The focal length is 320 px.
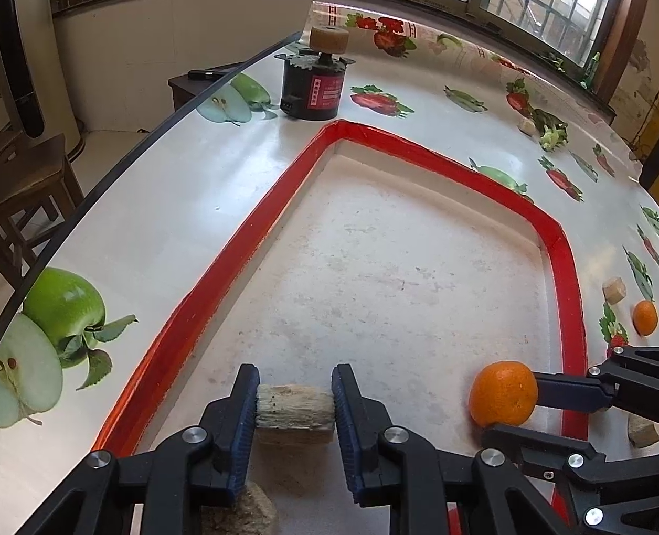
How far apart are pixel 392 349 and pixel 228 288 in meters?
0.09

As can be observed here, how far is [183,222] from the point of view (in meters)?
0.18

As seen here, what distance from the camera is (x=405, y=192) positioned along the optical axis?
0.23 metres

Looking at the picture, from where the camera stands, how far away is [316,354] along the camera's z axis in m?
0.15

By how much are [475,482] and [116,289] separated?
0.564ft

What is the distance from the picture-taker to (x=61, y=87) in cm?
105.0

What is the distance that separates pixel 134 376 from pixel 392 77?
488 millimetres

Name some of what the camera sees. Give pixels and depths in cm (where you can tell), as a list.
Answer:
- orange (502, 394): 12.1 cm
- pale cork-like block (294, 408): 10.5 cm
- wooden chair (12, 193)
- red-rimmed white tray (227, 261): 13.9 cm
- cork wheel (329, 39): 22.9 cm

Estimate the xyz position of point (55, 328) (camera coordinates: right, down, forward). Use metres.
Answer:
(-0.131, 0.027, 0.113)

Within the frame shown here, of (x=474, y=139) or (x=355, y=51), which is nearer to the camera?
(x=474, y=139)

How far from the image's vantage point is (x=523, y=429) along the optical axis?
0.11m

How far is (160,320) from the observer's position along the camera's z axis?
14.0cm

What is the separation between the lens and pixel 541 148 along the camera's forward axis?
40.2cm

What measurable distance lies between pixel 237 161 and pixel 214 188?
0.04 metres

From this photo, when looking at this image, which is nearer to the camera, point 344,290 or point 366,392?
point 366,392

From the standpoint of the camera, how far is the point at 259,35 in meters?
1.08

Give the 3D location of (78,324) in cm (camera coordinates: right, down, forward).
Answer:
(-12.1, 2.6, 12.1)

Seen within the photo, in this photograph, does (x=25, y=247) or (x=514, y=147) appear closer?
(x=514, y=147)
